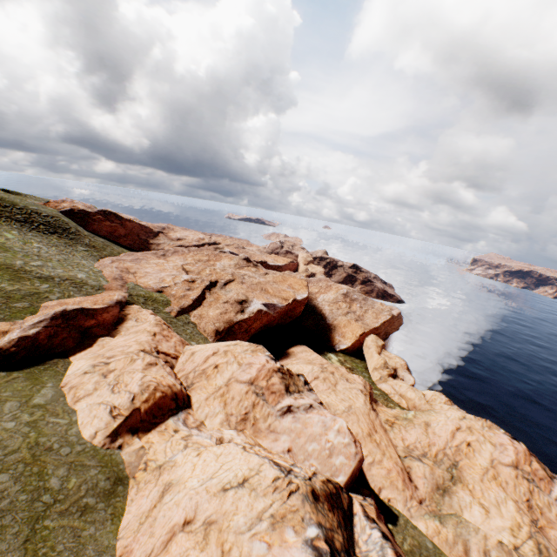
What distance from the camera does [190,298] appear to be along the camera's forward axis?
43312mm

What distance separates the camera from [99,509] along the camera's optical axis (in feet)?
44.2

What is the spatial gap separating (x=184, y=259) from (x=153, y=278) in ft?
56.1

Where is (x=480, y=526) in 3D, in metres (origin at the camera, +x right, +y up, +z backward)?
(15.71, -19.29, -21.62)

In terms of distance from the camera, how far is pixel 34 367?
21.2 meters

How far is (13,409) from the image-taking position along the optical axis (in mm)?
16781

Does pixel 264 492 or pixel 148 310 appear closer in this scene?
pixel 264 492

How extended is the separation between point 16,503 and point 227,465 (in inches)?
358

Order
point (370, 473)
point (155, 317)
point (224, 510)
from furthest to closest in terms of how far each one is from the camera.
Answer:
point (155, 317) → point (370, 473) → point (224, 510)

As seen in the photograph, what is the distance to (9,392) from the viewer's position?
59.2 feet

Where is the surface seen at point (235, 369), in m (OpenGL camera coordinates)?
(-3.83, -8.09, -24.77)

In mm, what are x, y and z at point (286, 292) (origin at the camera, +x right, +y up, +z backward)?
(1605, -2788, -54062)

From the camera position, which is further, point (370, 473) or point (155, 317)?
point (155, 317)

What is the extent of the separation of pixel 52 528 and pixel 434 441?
30.5 m

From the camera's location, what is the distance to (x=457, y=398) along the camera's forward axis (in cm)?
4950

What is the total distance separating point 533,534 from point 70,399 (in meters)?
35.4

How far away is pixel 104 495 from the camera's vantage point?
14109 mm

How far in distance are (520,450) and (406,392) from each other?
53.8 feet

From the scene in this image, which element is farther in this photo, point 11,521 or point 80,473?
point 80,473

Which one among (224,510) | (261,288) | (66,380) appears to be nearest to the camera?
(224,510)

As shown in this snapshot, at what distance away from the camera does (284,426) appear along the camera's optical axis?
70.9 ft

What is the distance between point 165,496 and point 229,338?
86.7ft

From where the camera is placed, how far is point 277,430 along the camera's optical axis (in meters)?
21.3
